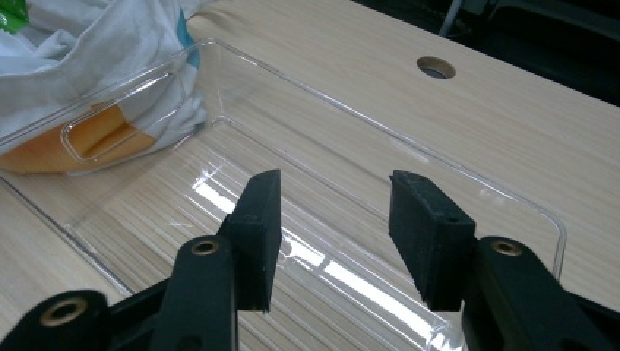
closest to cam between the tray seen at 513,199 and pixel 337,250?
Pixel 337,250
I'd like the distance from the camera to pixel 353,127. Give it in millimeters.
About 305 millimetres
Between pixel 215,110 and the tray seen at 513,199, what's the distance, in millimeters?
About 279 millimetres
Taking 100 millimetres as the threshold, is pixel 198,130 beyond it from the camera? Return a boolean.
True
